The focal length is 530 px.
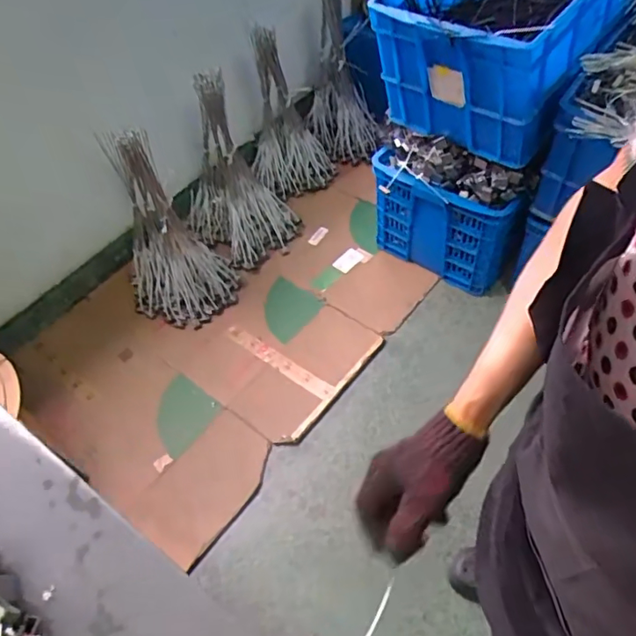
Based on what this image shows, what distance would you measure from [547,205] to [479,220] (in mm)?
183

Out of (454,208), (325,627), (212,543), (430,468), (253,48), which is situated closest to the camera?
(430,468)

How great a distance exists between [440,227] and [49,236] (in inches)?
48.54

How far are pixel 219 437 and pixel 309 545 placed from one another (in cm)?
38.8

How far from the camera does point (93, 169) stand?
61.23 inches

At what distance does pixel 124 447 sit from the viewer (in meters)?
1.453

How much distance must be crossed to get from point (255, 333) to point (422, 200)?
2.110 feet

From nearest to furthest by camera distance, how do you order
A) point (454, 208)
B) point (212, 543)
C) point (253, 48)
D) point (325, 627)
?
point (325, 627) < point (212, 543) < point (454, 208) < point (253, 48)

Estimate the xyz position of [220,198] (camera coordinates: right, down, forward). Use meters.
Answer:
(-0.348, -0.426, 1.897)

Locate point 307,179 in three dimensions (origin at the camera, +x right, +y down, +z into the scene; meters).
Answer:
(-0.042, -0.534, 2.062)

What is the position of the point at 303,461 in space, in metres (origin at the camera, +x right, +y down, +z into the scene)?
(-0.038, 0.376, 1.398)

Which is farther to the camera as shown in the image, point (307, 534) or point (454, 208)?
point (454, 208)

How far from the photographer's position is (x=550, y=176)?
123.2cm

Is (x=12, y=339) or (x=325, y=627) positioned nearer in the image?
(x=325, y=627)

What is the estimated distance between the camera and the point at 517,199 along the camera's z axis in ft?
4.442

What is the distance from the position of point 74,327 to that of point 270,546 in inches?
38.24

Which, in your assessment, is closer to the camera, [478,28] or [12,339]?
[478,28]

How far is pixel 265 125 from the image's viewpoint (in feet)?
6.245

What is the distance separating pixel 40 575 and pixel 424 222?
1.287m

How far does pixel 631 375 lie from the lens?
260 millimetres

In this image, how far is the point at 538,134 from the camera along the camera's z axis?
1179 millimetres

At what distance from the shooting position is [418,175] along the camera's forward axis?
4.814 ft

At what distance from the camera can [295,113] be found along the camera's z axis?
1.936 metres
